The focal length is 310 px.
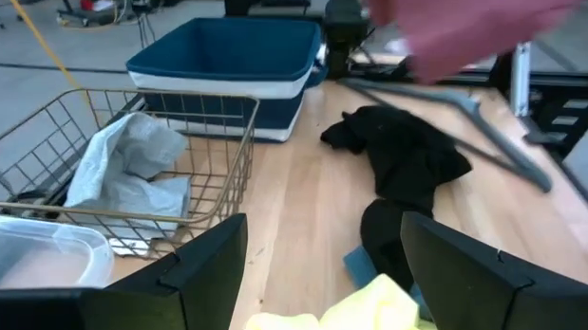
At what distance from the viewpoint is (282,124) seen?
1.645 feet

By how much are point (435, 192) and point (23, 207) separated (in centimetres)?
47.4

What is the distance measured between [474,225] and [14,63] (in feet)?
13.60

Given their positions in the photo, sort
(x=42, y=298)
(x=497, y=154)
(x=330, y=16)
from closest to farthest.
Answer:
(x=42, y=298), (x=497, y=154), (x=330, y=16)

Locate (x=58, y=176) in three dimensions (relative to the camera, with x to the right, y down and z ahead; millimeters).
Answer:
(-335, 17, 433)

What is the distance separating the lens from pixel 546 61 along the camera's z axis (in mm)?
2754

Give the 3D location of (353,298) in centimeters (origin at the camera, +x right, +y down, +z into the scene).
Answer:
(4.5, 10.1, 23.1)

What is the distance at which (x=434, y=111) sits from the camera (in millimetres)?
612

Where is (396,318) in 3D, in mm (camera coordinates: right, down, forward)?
(76, 114, 226)

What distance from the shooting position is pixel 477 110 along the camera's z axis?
0.60 metres

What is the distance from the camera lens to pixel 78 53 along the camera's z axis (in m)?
3.19

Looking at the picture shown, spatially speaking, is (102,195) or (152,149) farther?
(152,149)

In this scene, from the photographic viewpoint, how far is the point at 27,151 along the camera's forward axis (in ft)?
6.42

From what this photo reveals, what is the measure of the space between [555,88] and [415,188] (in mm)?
521

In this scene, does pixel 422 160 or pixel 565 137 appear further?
pixel 565 137

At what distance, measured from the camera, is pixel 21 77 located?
2.79m

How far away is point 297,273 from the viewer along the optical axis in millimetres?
345

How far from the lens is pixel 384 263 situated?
315mm

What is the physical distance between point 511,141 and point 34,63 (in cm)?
397.9

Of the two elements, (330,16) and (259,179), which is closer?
(259,179)

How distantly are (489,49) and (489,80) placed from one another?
1.938 feet

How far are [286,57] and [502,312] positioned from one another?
656 mm

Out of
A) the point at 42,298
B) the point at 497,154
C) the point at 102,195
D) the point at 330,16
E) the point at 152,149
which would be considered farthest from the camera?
the point at 330,16
